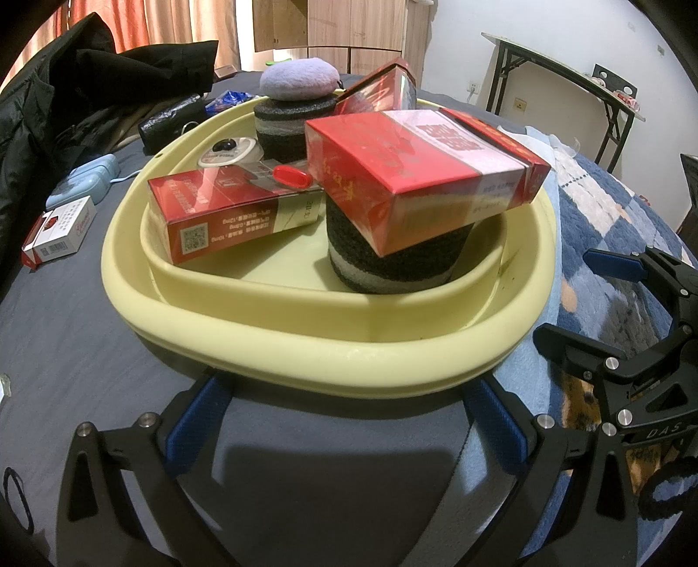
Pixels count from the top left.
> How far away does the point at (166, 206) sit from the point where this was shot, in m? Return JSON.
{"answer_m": 0.099}
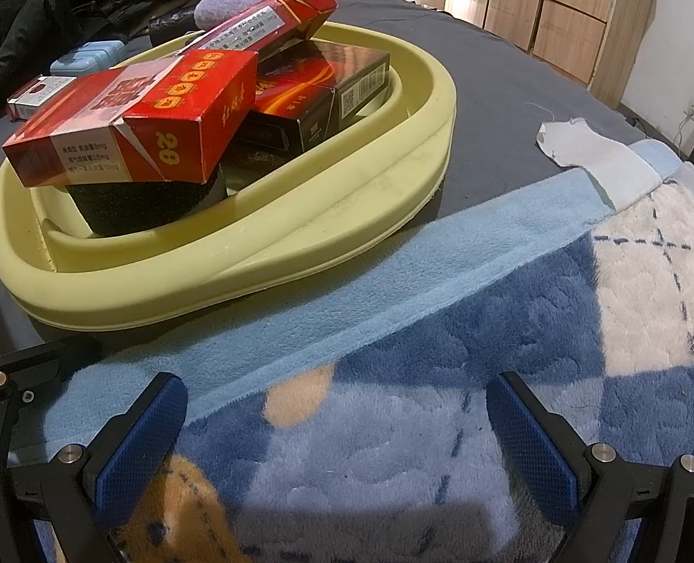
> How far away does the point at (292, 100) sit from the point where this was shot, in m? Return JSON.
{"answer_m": 0.140}
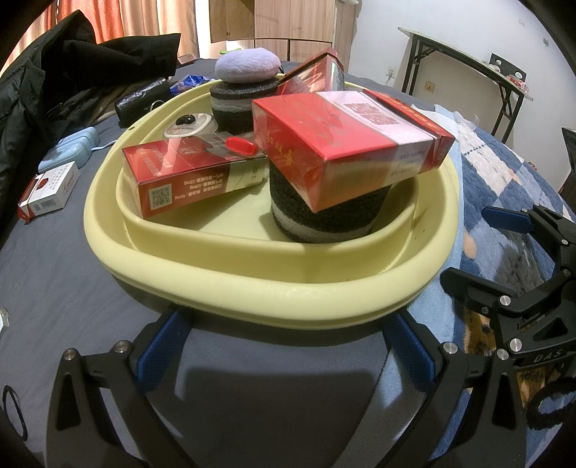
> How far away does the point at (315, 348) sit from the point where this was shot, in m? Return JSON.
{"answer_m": 0.096}
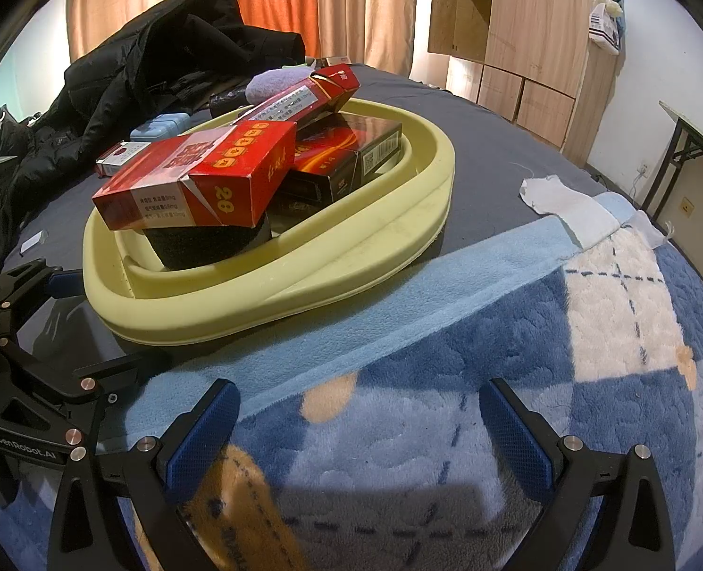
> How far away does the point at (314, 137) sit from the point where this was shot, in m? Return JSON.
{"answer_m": 0.164}
